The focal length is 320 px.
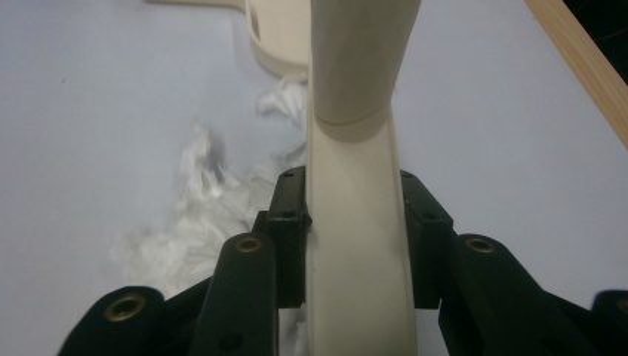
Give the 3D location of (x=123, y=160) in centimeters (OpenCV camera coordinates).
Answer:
(-10.2, -0.9, 17.1)

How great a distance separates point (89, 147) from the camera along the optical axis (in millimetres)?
171

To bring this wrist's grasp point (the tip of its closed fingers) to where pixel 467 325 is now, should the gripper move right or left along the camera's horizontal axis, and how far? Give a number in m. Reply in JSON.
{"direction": "right", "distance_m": 0.019}

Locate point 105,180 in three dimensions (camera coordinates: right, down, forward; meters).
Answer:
(-0.107, 0.001, 0.165)

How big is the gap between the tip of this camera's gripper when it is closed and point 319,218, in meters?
0.029

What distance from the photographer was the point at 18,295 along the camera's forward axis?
0.449 ft

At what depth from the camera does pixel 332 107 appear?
0.087 m

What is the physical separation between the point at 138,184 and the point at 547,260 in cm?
24.2

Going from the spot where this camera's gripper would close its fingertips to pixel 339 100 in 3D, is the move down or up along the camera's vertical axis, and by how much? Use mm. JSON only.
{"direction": "up", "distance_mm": 27}

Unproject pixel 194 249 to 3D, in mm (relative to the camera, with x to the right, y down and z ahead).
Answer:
(-59, 36, 159)

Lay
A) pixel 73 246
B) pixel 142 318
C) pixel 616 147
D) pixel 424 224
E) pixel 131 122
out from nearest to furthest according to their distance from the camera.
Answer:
1. pixel 142 318
2. pixel 424 224
3. pixel 73 246
4. pixel 131 122
5. pixel 616 147

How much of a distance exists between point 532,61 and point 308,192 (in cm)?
29.7

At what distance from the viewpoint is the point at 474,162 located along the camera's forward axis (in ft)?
0.721

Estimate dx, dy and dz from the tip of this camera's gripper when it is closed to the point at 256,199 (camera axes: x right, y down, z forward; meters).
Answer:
(-0.040, 0.005, 0.064)

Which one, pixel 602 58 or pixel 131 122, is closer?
pixel 131 122

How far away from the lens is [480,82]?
0.258 meters

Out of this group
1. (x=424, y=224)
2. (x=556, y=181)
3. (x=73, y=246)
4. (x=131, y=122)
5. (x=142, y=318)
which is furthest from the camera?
(x=556, y=181)

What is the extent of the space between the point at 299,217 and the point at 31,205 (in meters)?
0.152

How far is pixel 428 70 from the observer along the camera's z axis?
0.252m

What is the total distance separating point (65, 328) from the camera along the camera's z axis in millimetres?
135

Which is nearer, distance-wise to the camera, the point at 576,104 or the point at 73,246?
the point at 73,246

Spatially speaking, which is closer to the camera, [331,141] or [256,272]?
[256,272]

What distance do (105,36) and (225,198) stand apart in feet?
0.450

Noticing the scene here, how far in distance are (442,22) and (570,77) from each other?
0.125 metres

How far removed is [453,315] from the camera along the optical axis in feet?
0.217

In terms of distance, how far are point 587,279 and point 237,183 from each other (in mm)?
219

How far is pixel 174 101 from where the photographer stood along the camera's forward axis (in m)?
0.194
